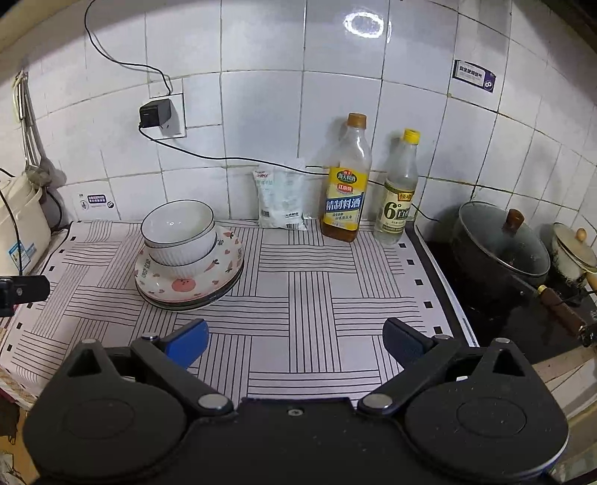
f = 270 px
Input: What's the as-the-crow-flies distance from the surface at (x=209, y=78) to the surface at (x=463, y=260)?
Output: Around 606 mm.
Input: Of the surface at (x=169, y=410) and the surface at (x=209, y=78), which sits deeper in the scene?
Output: The surface at (x=209, y=78).
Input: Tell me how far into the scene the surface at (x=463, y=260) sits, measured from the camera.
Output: Around 494 mm.
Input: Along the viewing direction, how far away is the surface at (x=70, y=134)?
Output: Around 438 mm.
